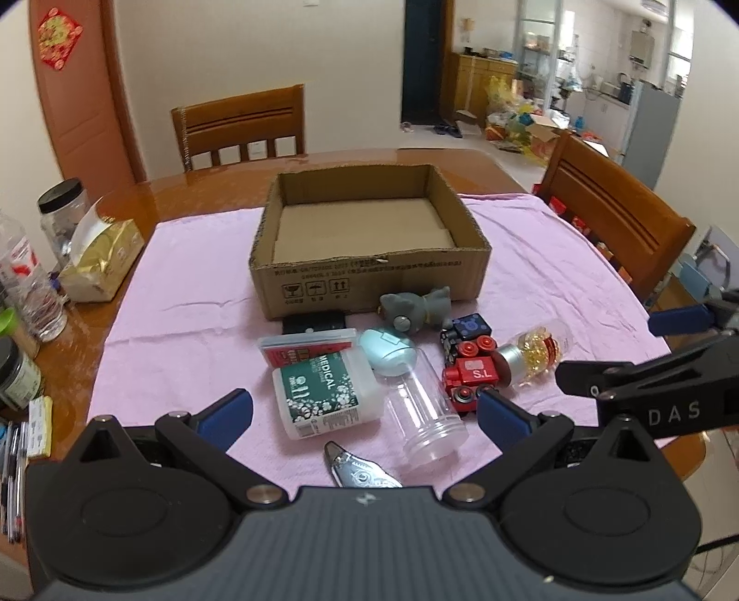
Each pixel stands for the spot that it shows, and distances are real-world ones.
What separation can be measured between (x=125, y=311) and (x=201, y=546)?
17.83 inches

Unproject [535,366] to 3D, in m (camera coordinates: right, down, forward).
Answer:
(0.164, 0.053, 0.299)

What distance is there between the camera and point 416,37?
9.871ft

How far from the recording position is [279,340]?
0.961 ft

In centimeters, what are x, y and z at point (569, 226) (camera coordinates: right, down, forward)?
(35.8, -14.7, 51.2)

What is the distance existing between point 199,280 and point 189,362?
135 mm

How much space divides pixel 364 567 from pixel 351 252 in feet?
1.361

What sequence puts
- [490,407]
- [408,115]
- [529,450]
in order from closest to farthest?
[529,450] < [490,407] < [408,115]

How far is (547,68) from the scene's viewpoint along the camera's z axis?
2797 mm

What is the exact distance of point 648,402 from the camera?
82 mm

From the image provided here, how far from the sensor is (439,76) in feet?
10.946

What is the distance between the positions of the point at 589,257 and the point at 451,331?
320 millimetres

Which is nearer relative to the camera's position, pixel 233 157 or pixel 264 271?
pixel 264 271

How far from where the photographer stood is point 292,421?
25.6 cm

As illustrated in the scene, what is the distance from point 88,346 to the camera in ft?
1.122

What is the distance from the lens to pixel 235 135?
84.2cm

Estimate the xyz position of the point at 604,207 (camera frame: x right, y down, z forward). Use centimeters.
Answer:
(47.5, -20.5, 53.7)

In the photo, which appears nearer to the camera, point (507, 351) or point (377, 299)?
point (507, 351)

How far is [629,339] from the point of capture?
13.82 inches

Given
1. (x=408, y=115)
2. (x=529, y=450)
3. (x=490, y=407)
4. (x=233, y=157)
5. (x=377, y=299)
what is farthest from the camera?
(x=408, y=115)

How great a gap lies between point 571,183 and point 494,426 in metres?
0.706

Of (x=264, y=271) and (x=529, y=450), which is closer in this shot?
(x=529, y=450)

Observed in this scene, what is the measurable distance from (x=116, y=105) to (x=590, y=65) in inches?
206.72
